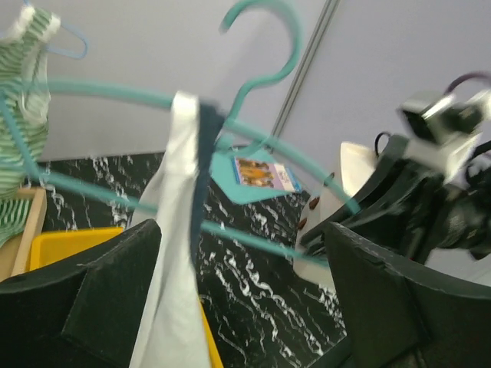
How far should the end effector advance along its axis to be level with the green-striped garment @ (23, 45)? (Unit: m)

Along the tool axis, the green-striped garment @ (23, 45) sits beyond the tool tip by 0.315 m.

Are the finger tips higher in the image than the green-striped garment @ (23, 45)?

No.

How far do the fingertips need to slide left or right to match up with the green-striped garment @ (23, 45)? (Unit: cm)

The lateral shift required before the jaws line up with the green-striped garment @ (23, 45) is 29.7 cm left.

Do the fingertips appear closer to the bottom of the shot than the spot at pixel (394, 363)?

No.

